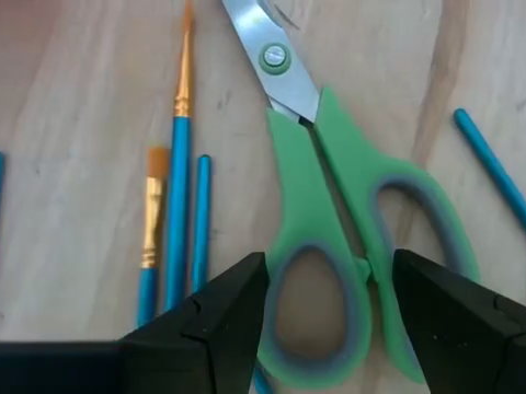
Before approaching the green scissors at x=345, y=252, how far must I move horizontally and vertically to be lined up in millimetres? Answer in a sentence. Aiming the tool tip at the green scissors at x=345, y=252 without moving forward requires 6 mm to the right and 3 mm up.
